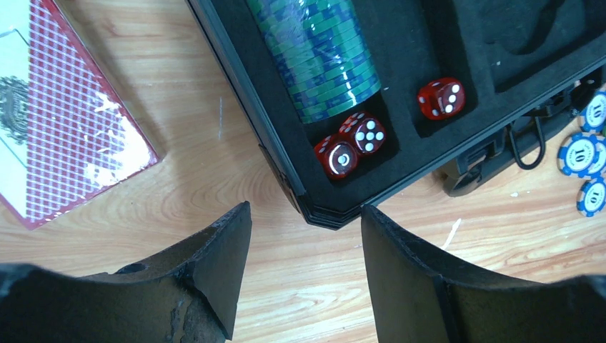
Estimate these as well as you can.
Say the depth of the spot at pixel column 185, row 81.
The depth is 6.4 in.
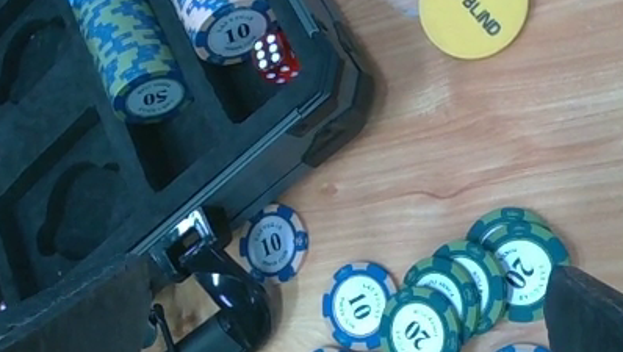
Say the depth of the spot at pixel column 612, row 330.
The depth is 4.0 in.
